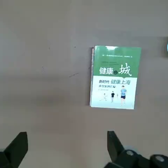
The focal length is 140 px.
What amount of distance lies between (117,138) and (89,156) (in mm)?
571

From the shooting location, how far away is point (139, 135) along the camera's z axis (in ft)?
2.04

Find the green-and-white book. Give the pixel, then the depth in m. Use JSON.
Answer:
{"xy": [115, 78], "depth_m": 0.533}

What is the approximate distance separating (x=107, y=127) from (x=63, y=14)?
1.659 ft

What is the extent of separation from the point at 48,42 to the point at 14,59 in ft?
0.51

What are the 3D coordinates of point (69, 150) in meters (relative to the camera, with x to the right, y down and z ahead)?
(-0.067, 0.303, 0.612)

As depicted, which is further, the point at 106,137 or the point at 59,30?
the point at 106,137

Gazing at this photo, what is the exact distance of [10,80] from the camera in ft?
1.80

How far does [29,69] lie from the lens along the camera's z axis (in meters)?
0.55

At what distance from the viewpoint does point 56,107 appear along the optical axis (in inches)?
22.76

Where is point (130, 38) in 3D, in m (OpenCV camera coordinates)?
(0.186, -0.183, 0.552)

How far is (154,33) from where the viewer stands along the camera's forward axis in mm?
555

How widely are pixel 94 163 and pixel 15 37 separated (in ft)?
2.13

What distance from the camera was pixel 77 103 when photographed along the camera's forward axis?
581 mm

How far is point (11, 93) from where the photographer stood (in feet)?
1.83

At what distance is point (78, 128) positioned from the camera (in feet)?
1.96

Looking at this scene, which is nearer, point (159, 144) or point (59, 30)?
point (59, 30)

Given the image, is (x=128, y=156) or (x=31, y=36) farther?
(x=31, y=36)
